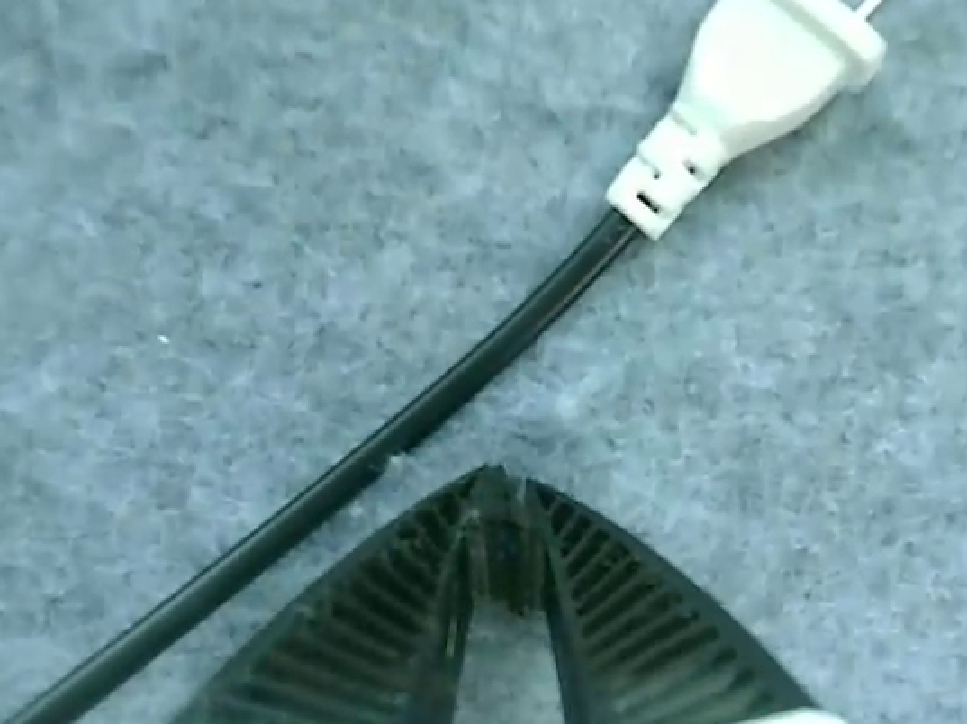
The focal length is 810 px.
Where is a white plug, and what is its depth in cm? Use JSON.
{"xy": [778, 47], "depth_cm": 11.3}
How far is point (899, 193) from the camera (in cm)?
13.1
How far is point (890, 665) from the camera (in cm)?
13.0
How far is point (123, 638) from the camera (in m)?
0.13
